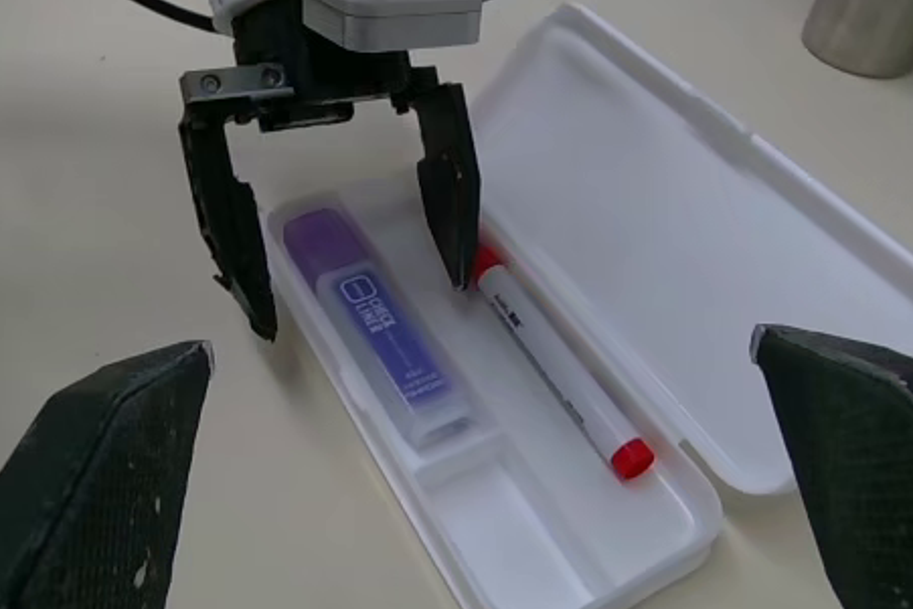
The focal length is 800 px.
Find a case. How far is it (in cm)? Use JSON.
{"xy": [642, 213], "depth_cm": 29.8}
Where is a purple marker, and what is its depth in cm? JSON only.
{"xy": [426, 405], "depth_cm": 27.3}
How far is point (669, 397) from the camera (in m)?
0.281
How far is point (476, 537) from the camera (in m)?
0.256
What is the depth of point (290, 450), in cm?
28.3
